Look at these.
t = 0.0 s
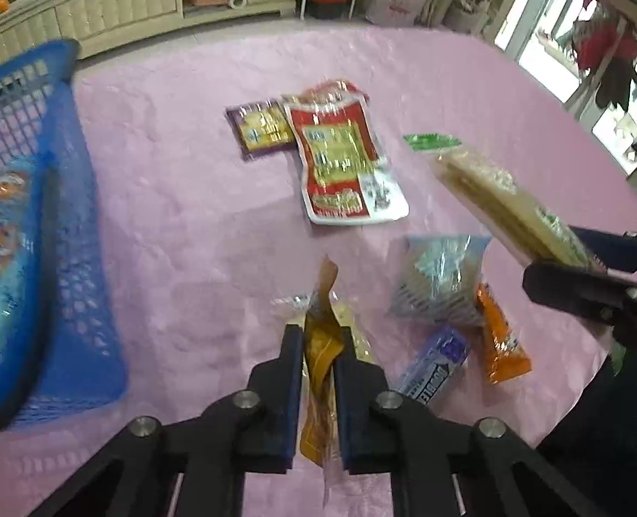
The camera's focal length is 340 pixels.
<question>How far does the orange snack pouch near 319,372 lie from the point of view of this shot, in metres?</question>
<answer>0.101 meters</answer>
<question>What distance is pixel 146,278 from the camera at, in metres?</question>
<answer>0.209 meters</answer>
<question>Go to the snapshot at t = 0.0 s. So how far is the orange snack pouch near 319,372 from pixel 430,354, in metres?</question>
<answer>0.119 meters</answer>
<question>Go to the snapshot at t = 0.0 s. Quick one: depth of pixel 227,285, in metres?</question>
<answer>0.217 meters</answer>
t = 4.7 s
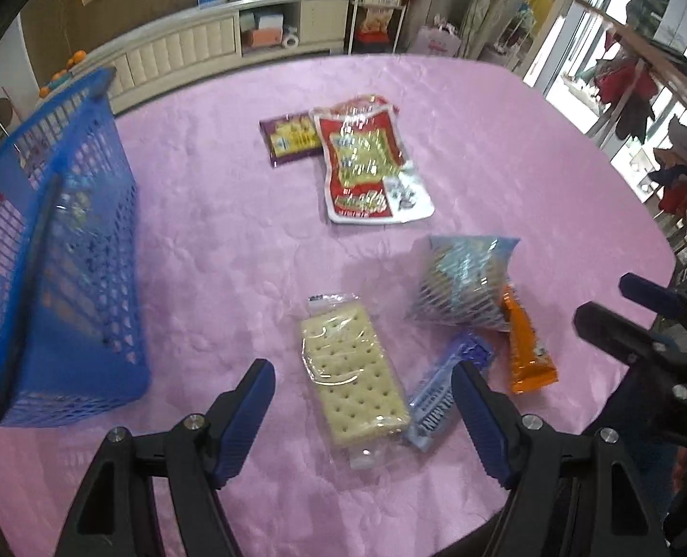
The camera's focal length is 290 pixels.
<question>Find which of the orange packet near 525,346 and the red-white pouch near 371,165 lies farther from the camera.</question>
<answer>the red-white pouch</answer>
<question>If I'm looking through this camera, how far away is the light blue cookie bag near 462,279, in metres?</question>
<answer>0.170 meters</answer>
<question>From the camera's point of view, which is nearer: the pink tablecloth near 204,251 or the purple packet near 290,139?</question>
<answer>the pink tablecloth</answer>
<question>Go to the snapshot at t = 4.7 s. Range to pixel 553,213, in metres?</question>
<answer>0.248 meters</answer>
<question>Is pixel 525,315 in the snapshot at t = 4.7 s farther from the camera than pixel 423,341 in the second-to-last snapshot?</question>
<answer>no</answer>
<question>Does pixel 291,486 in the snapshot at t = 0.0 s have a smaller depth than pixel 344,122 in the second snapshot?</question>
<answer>yes</answer>
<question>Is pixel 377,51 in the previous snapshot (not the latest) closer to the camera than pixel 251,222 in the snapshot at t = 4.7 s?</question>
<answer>no</answer>
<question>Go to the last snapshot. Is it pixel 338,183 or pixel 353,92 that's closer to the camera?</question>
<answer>pixel 338,183</answer>
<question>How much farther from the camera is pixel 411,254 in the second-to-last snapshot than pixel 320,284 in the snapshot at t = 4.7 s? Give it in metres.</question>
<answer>0.043 meters</answer>
